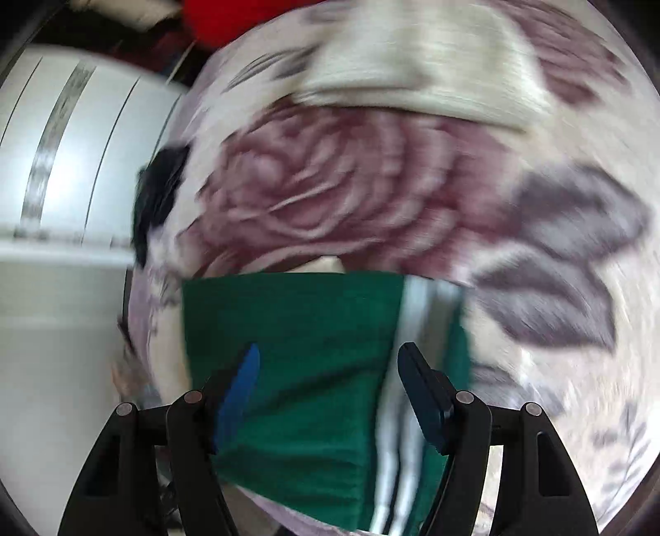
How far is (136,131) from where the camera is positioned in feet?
2.947

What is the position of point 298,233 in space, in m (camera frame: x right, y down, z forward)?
(-0.039, -0.056, 0.339)

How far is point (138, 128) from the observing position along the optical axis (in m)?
0.897

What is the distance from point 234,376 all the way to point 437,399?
0.242 ft

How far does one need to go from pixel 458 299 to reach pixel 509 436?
7.74 inches

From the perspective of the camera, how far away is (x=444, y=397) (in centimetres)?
7.3

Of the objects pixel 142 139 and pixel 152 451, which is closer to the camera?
pixel 152 451

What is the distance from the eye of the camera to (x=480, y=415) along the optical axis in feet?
0.199

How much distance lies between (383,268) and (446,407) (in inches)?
8.63

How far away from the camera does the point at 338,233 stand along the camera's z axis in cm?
31.0

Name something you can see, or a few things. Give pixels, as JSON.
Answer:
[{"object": "green garment", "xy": [305, 371]}]

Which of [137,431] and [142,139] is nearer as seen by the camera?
[137,431]

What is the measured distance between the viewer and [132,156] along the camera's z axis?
3.090 feet

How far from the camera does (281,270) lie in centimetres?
35.1

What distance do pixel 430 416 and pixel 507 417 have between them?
1.17 inches

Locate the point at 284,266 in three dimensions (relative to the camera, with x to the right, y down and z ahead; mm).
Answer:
(-59, -12, 349)

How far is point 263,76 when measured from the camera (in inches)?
14.73
